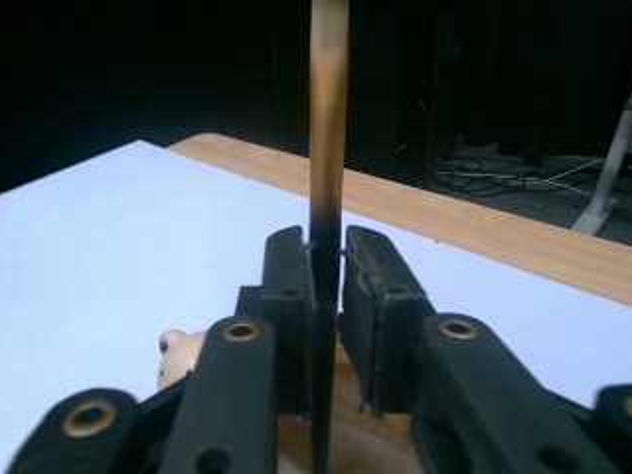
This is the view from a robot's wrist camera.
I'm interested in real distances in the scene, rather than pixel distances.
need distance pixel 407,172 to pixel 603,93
0.78 m.
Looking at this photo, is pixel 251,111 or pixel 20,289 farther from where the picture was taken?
Pixel 251,111.
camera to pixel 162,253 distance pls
0.32 m.
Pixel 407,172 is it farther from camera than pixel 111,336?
Yes.
